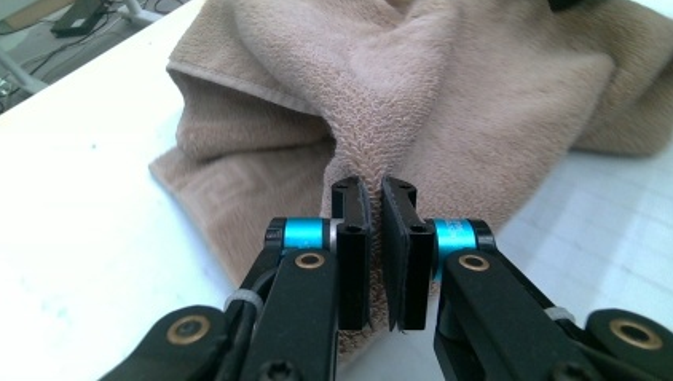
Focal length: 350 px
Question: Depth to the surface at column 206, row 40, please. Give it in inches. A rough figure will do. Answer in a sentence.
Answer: From where the picture was taken, the surface at column 206, row 40 is about 8 in away.

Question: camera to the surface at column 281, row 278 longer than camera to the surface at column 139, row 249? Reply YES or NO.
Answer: NO

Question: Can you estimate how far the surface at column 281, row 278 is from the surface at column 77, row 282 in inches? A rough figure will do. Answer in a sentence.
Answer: The vector from the surface at column 77, row 282 to the surface at column 281, row 278 has a length of 9 in.

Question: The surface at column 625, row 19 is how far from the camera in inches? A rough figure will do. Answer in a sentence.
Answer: The range from the camera to the surface at column 625, row 19 is 8 in.

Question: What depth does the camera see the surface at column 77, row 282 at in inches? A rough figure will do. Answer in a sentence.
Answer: The picture puts the surface at column 77, row 282 at a depth of 8 in.

